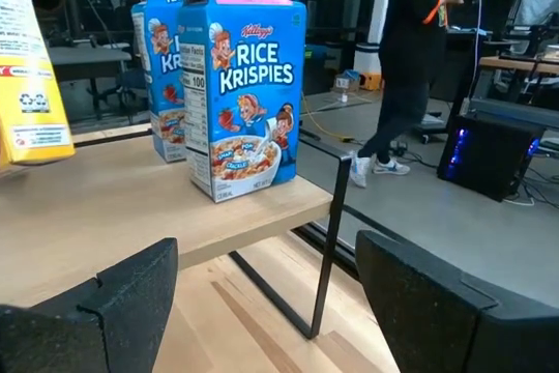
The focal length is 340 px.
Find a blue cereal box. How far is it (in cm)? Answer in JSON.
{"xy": [241, 34], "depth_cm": 19.3}
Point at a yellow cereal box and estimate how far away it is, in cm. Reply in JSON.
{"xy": [1, 109], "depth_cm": 17.6}
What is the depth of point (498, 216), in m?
2.072
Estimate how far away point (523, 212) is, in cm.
209.7
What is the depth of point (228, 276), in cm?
38.2
